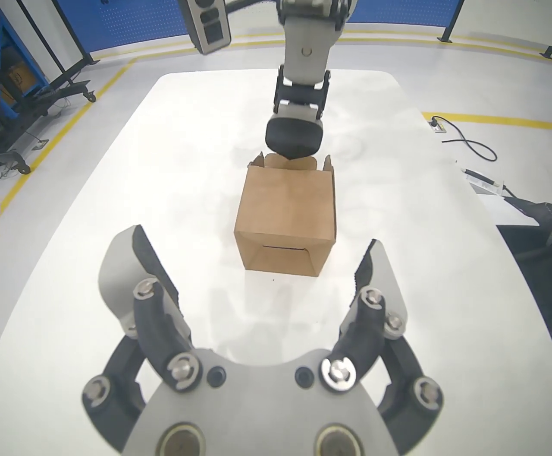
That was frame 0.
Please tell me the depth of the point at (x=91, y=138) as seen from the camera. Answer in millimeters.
Roughly 1523 mm.
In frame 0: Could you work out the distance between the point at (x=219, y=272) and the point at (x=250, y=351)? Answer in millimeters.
The distance is about 86 mm.
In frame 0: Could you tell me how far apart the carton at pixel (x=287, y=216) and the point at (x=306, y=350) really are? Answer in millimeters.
Best guess: 122 mm.
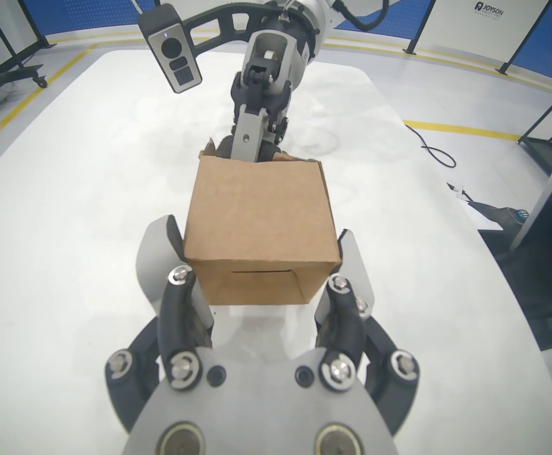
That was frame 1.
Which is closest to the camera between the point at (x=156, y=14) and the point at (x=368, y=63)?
Looks like the point at (x=156, y=14).
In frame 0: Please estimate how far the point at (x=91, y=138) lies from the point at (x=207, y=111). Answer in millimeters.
It comes to 1713 mm.
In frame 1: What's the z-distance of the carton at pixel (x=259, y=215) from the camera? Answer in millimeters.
Maybe 110 mm.
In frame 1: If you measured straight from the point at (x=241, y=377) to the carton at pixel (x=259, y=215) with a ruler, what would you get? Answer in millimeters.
It's about 73 mm.
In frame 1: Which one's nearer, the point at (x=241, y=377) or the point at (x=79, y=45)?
I'd say the point at (x=241, y=377).
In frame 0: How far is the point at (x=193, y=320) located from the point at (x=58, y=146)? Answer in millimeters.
I get 2149 mm.
